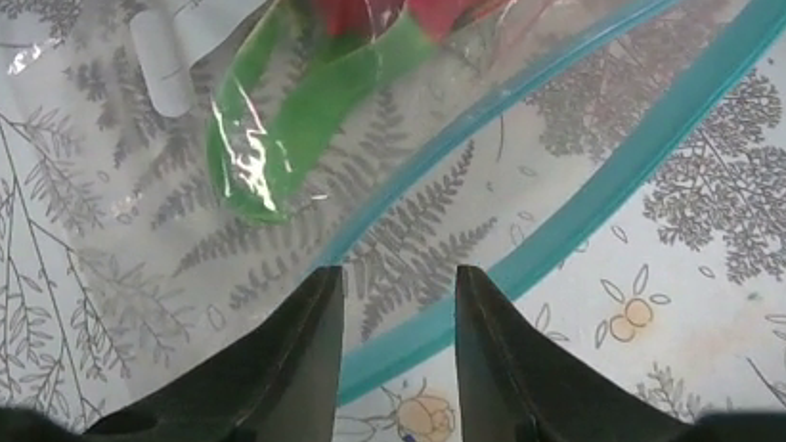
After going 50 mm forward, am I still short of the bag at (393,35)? yes
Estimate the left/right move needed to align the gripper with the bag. left by 2 mm
